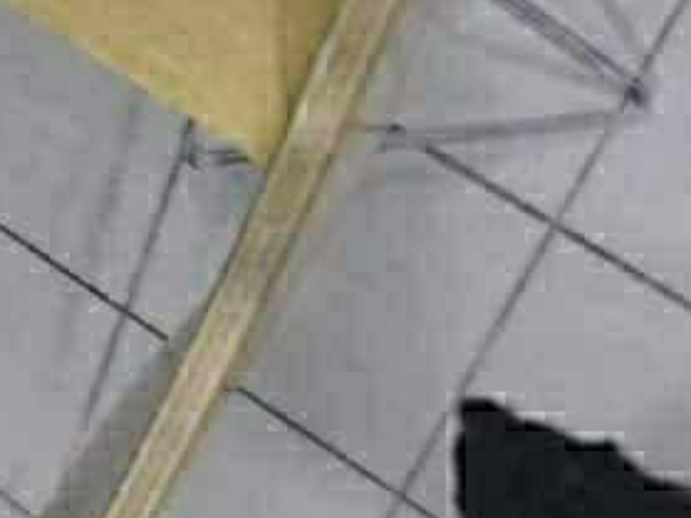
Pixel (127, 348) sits 1.31 m from the camera.
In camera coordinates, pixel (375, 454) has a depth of 1.24 m.
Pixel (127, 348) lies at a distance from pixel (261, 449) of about 0.14 m.
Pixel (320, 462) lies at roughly 1.27 m from the camera.
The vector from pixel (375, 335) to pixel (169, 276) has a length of 0.18 m.
